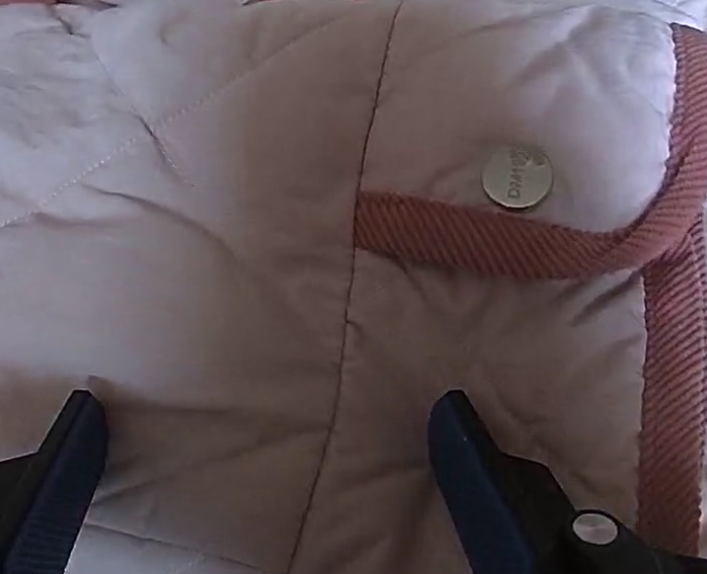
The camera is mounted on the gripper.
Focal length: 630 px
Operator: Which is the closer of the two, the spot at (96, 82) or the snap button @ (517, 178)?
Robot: The snap button @ (517, 178) is in front.
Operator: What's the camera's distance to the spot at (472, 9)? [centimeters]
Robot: That's 13 cm.
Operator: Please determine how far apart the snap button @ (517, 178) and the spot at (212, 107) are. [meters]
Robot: approx 0.07 m
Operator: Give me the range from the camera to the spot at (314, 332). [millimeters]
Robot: Maybe 112 mm.
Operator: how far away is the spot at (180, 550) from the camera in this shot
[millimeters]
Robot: Estimated at 107 mm.
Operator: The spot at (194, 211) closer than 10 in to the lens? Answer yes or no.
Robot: yes
